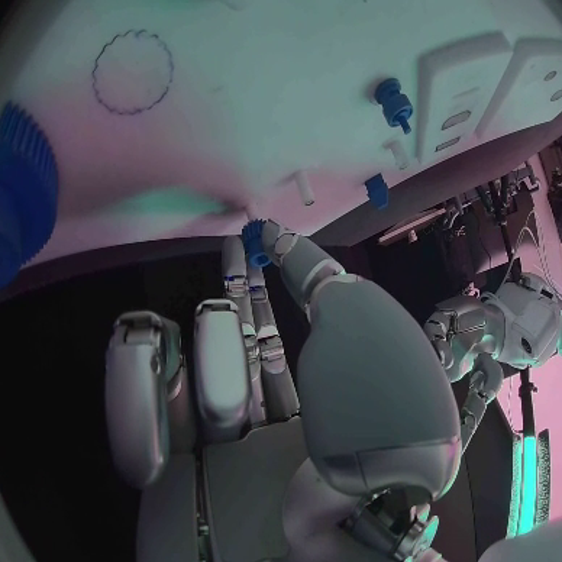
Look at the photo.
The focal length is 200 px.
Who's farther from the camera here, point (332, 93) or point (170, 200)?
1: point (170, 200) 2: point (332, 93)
1
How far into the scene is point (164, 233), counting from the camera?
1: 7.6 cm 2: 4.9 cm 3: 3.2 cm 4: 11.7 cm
4
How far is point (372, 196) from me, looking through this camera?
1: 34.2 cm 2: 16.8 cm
2
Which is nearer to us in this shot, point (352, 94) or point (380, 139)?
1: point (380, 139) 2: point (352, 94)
2
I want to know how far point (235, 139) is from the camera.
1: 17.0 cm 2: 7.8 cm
2
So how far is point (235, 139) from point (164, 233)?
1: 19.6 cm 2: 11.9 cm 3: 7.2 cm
3
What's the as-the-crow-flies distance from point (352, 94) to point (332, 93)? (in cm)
1.1 cm
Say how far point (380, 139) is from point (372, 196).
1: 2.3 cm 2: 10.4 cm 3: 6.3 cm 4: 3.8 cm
3
